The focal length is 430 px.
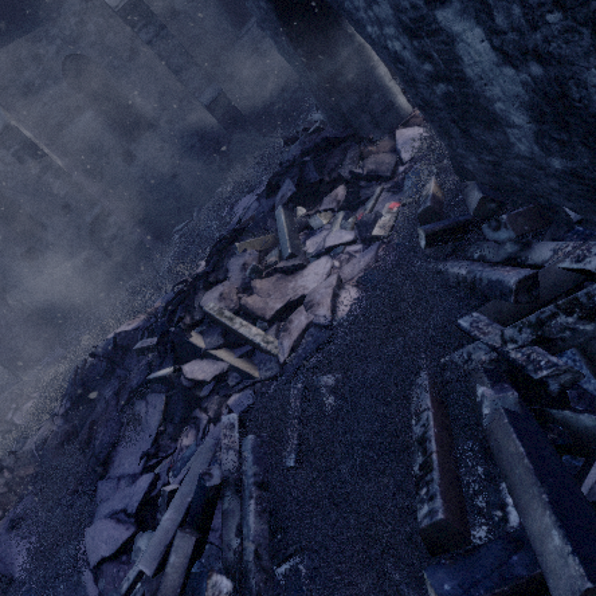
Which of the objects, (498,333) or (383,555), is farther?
(498,333)

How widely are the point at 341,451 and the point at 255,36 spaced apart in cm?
1167

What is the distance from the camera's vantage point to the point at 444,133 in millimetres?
3877

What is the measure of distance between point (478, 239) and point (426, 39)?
173 cm

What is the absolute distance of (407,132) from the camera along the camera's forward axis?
6567 millimetres

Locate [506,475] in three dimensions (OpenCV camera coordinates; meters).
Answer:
(1.07, 0.91, 2.39)

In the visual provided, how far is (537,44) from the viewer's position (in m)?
2.22

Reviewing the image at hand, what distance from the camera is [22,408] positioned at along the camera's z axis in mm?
9685

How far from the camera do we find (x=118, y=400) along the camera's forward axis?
6365 millimetres

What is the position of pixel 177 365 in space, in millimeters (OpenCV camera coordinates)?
(-1622, 891, 5633)

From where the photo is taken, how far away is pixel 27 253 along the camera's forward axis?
1195cm

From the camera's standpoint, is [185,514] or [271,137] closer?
[185,514]

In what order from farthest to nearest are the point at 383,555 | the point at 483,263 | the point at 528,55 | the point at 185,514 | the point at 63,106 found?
the point at 63,106
the point at 185,514
the point at 483,263
the point at 383,555
the point at 528,55

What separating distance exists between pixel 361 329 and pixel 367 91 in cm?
435

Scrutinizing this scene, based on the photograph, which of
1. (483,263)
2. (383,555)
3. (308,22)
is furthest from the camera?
(308,22)

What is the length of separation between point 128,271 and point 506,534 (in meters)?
12.7

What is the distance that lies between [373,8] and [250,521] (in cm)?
402

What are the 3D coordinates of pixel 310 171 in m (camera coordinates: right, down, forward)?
(0.18, -2.10, 7.00)

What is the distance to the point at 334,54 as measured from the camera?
20.6 ft

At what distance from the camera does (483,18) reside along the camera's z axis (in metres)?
2.40

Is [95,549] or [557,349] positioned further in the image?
[95,549]

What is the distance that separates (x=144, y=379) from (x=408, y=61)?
510 cm

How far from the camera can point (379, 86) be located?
666cm
